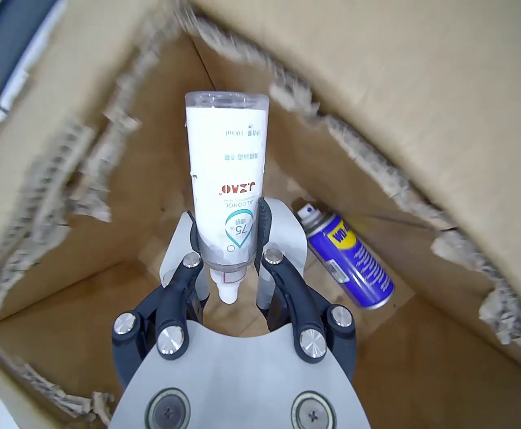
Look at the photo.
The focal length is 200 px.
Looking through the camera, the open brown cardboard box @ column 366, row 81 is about 63 millimeters away.
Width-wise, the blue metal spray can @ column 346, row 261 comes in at 44 millimeters.
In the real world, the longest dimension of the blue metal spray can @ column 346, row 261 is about 123 millimeters.
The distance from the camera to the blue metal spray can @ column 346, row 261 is 180 millimeters.
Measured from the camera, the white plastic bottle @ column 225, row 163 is 90 millimeters away.
